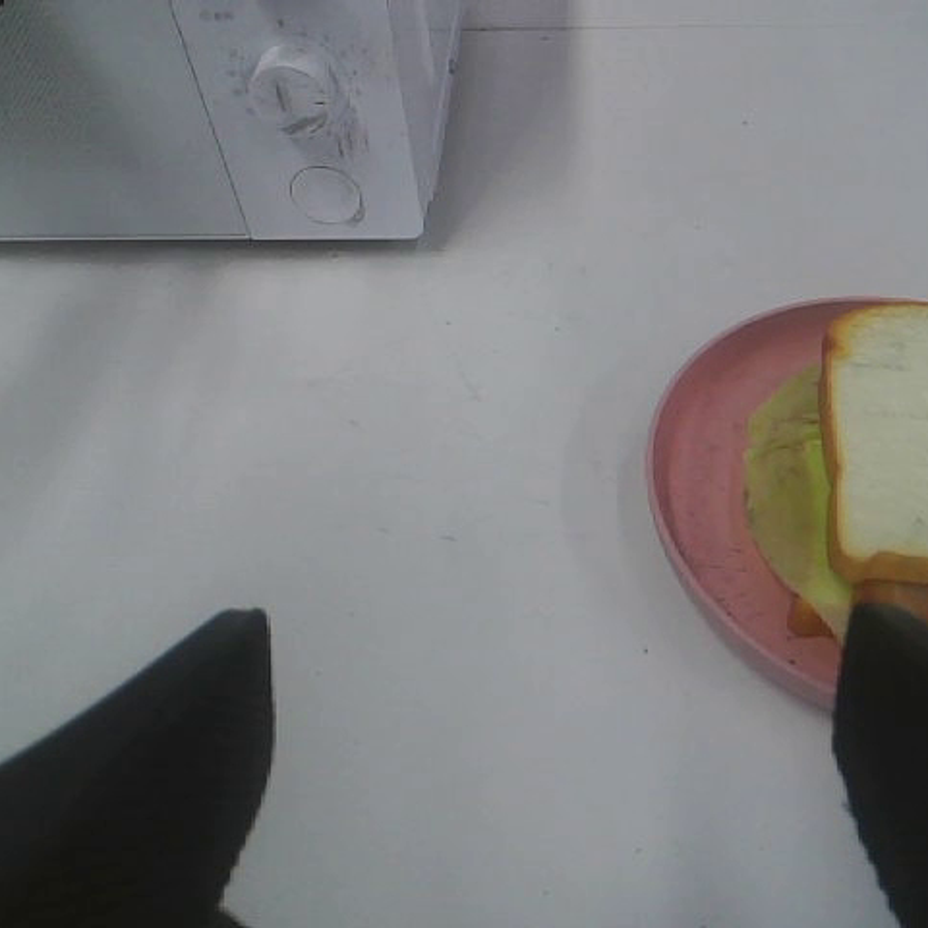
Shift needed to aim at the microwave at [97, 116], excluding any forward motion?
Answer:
left 20.9 cm and up 4.5 cm
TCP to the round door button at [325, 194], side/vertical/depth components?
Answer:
left 10.8 cm, up 0.8 cm and forward 40.5 cm
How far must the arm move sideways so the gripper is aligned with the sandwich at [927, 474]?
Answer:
right 14.7 cm
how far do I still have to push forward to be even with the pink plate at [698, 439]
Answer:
30.8 cm
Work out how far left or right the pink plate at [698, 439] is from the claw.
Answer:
right 7.3 cm
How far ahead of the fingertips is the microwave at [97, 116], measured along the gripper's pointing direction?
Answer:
38.9 cm
